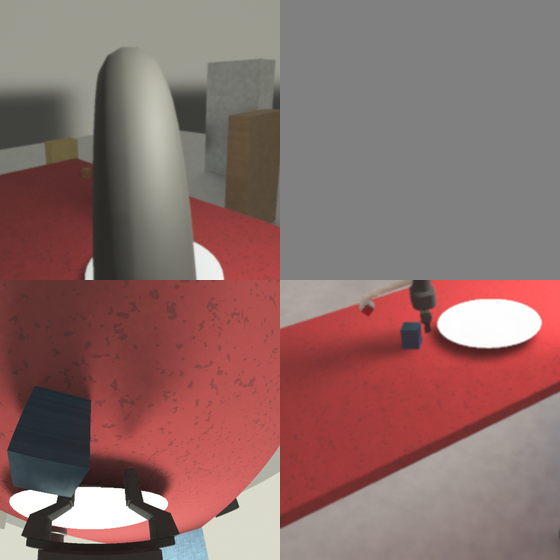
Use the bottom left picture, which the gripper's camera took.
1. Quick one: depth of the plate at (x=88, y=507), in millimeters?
Approximately 230 mm.
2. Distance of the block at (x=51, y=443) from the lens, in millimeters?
Approximately 66 mm.
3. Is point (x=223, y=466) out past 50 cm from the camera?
No.
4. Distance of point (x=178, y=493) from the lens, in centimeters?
Approximately 25.6 cm.
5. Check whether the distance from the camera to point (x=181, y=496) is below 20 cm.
No.
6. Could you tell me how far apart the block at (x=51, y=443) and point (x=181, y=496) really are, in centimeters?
Approximately 26.4 cm.
